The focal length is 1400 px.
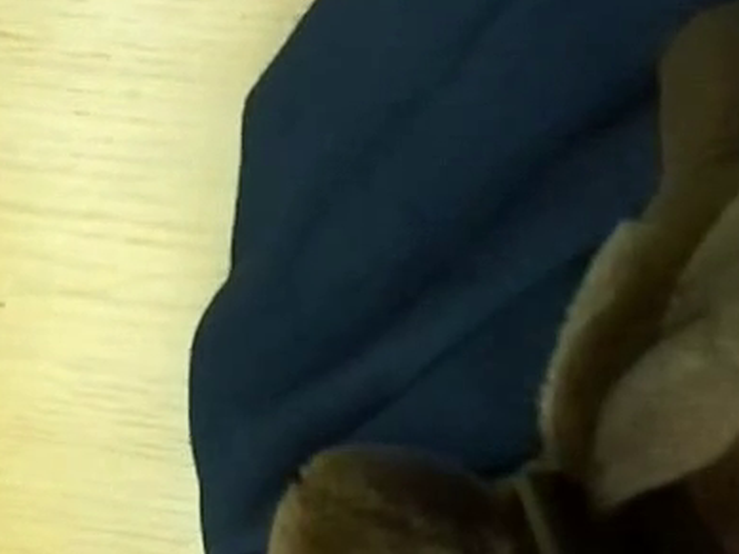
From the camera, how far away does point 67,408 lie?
1.327 ft

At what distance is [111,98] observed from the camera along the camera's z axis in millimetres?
374

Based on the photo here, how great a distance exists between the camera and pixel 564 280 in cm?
32.7

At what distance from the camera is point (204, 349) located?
36.6 centimetres

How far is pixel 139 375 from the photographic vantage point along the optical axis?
1.303 ft

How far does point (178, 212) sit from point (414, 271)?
0.076 metres

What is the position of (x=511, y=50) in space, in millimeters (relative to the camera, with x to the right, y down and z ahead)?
(32, -50, 322)

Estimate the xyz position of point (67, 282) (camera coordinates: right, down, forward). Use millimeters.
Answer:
(-84, 2, 392)

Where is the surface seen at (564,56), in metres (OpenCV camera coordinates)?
(0.044, -0.049, 0.321)

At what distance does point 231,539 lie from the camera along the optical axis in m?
0.371

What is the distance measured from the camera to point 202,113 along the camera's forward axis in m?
0.371

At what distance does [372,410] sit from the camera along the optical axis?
35.0 cm

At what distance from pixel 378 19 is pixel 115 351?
0.425 ft

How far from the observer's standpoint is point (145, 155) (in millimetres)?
377
